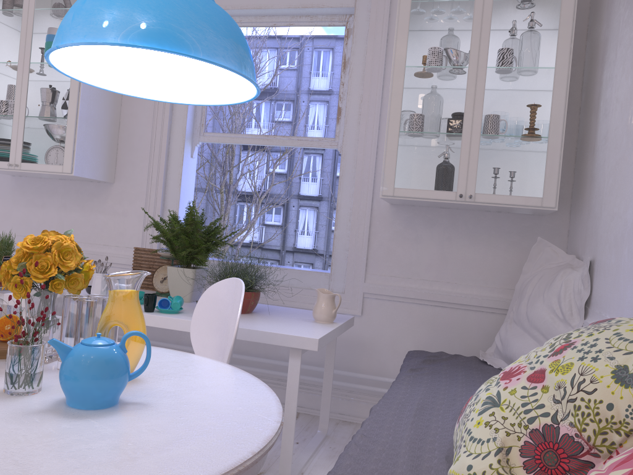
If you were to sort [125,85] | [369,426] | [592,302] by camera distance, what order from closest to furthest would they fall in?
[369,426], [125,85], [592,302]

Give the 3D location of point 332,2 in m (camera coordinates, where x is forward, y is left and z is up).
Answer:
(3.24, -0.10, 1.39)

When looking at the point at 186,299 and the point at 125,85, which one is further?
the point at 186,299

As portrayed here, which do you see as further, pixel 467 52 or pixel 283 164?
pixel 283 164

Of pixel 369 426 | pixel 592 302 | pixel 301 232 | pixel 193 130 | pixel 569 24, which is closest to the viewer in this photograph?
pixel 369 426

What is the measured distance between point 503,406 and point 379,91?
2315mm

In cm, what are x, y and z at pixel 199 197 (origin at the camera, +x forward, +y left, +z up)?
(708, 151, 51)

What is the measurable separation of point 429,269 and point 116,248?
1987 mm

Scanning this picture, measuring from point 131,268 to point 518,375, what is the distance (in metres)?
2.85

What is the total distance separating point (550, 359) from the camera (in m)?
1.12

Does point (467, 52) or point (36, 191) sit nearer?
point (467, 52)

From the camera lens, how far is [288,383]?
7.27 feet

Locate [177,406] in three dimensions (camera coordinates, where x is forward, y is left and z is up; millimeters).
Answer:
(1180, 300, -364)

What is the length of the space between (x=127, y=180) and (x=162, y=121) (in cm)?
45

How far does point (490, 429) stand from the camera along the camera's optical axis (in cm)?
108

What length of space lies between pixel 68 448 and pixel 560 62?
2.49m

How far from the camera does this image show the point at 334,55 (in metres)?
3.35

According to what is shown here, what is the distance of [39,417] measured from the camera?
1049 millimetres

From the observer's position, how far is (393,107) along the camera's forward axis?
107 inches

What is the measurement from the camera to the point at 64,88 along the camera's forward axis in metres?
3.20

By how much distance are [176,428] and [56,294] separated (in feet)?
1.91

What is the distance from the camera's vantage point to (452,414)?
175cm

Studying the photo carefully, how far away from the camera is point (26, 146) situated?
10.7ft
